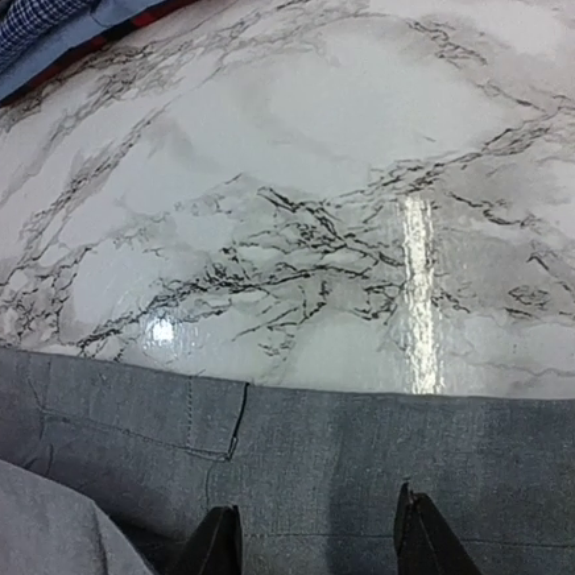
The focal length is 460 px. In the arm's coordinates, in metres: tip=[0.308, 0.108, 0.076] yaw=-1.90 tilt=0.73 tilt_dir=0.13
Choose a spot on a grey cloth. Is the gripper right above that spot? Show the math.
Grey cloth: pixel (571, 499)
Spot straight below the gripper: (368, 476)
Gap right in the image: about 0.069 m
Gap up in the image: about -0.008 m
Image right, in the arm's axes = (cos(yaw), sin(yaw)) = (cos(-1.90), sin(-1.90)) = (-0.323, -0.946)
Image up, in the arm's axes = (-sin(yaw), cos(yaw)) = (0.946, -0.323)
Move = gap right * image right + gap up * image up = 0.069 * (-0.323, -0.946) + (-0.008) * (0.946, -0.323) = (-0.030, -0.063) m
Goal = tip + move = (0.308, 0.108) + (-0.030, -0.063) = (0.278, 0.045) m
Length of the move = sqrt((-0.030)^2 + (-0.063)^2) = 0.070 m
Lined up (within 0.02 m)? 0.070 >= 0.02, so no
